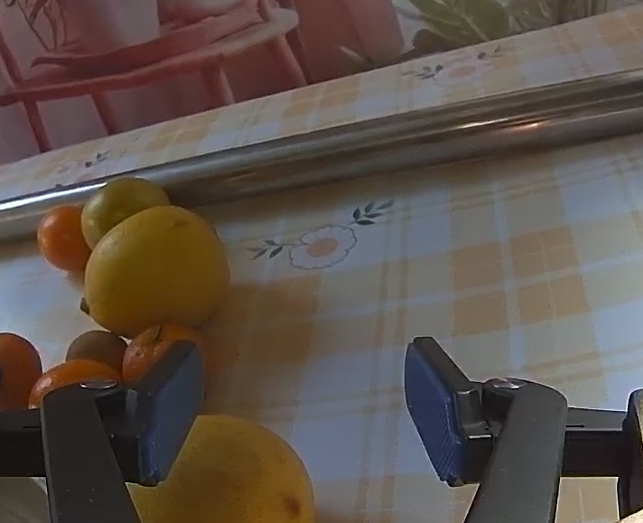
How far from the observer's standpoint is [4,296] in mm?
363

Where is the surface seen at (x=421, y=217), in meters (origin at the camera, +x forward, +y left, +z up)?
(0.299, -0.044, 0.019)

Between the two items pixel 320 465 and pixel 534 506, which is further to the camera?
pixel 320 465

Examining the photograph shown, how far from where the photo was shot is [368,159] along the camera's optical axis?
0.321 m

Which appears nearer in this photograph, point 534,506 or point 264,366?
point 534,506

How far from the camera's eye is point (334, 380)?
0.795 feet

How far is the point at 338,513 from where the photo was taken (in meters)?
0.198

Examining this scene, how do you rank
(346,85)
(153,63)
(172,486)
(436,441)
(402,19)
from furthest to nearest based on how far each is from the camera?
1. (153,63)
2. (402,19)
3. (346,85)
4. (172,486)
5. (436,441)

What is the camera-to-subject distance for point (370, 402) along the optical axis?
229mm

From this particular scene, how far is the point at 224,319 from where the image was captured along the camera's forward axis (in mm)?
290

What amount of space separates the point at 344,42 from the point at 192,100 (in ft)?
0.692

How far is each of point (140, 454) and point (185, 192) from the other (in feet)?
0.880

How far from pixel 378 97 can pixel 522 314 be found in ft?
0.711

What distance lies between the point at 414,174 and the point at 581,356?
14.1 cm

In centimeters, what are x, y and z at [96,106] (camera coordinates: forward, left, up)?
(86.1, 30.4, 20.6)

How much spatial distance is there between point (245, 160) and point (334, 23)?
443mm

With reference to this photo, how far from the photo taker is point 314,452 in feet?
0.722

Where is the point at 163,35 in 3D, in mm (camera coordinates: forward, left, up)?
(767, 191, 270)

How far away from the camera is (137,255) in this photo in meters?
0.261

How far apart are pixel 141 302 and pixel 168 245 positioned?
0.082 feet

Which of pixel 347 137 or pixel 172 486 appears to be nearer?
pixel 172 486

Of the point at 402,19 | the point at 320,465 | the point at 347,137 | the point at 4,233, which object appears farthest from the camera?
the point at 402,19

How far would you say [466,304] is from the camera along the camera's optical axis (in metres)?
0.248
